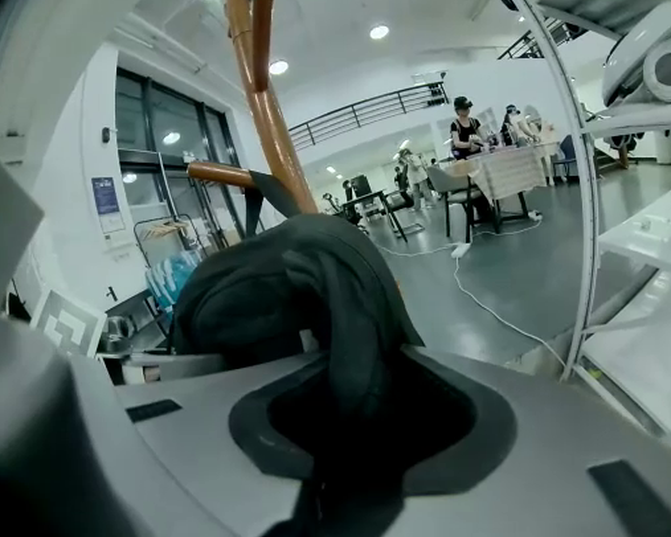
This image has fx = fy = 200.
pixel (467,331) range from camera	80.8 cm.
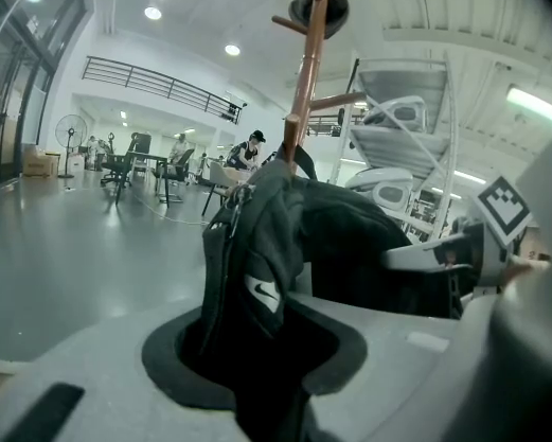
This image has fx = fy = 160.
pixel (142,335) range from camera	4.7 cm.
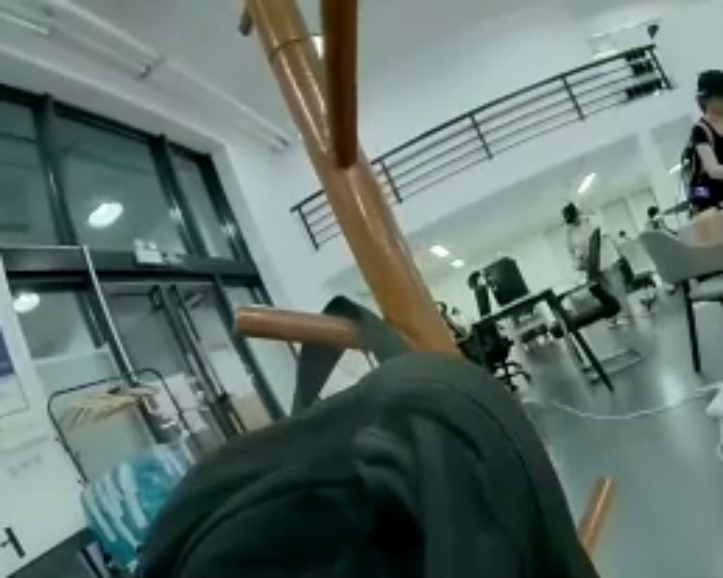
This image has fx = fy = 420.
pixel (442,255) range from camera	610.6 cm.
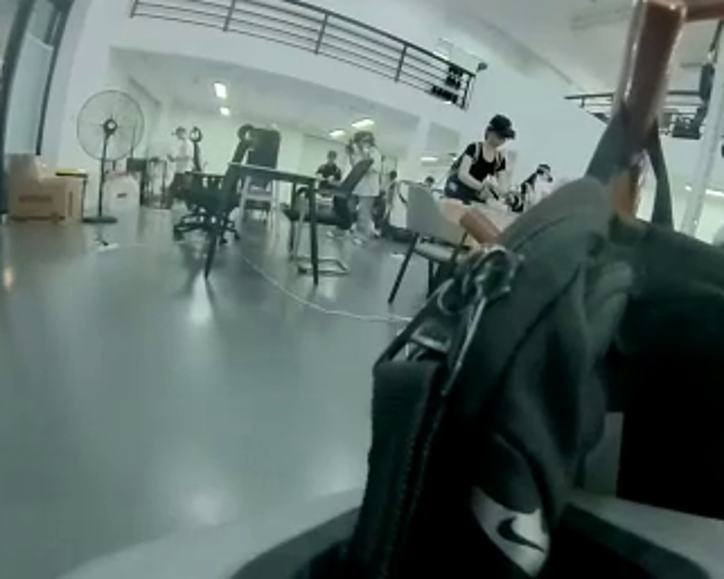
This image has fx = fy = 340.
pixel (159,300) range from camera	205.2 cm.
